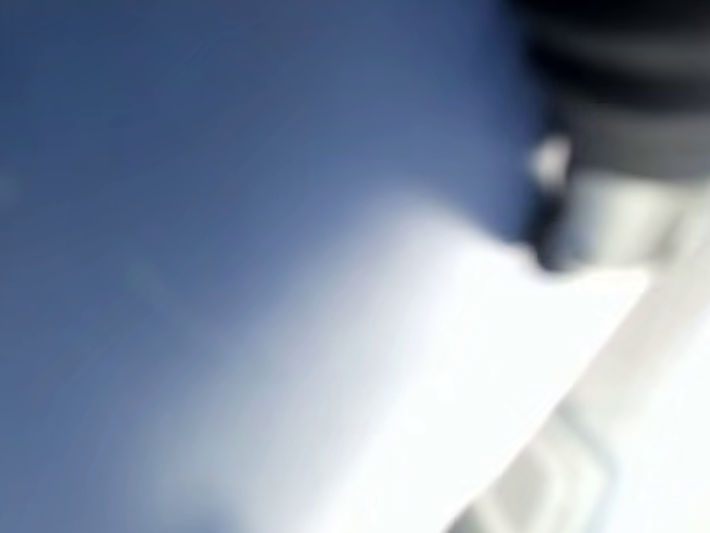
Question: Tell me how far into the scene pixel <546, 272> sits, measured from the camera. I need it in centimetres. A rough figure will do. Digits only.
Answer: 15

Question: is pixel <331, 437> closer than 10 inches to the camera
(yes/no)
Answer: yes

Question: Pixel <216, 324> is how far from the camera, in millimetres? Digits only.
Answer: 115

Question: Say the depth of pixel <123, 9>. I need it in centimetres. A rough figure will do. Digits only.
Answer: 10

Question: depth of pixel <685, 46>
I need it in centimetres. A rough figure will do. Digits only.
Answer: 10

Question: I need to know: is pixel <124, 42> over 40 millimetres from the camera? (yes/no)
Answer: yes

